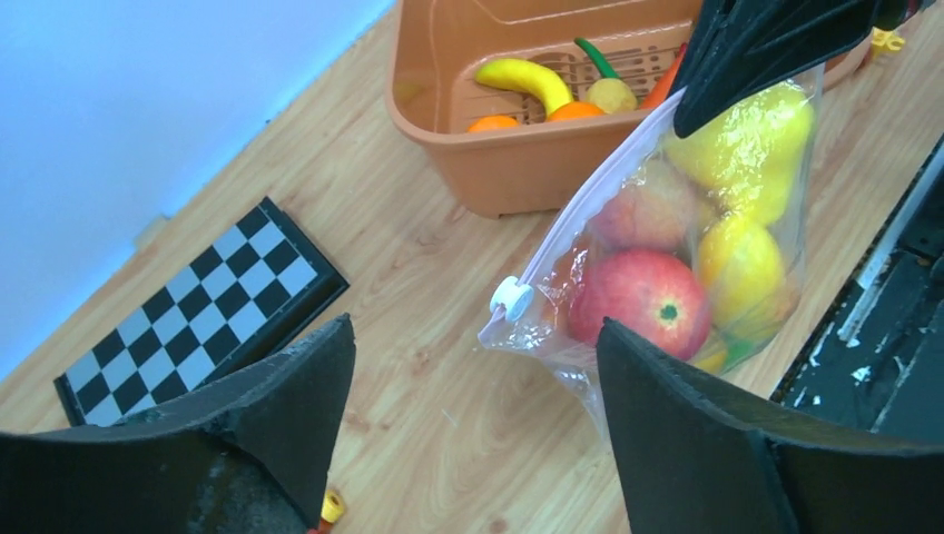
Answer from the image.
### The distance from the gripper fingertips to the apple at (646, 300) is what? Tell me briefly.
My estimate: 0.134 m.

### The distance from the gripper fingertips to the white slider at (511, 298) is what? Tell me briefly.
My estimate: 0.031 m.

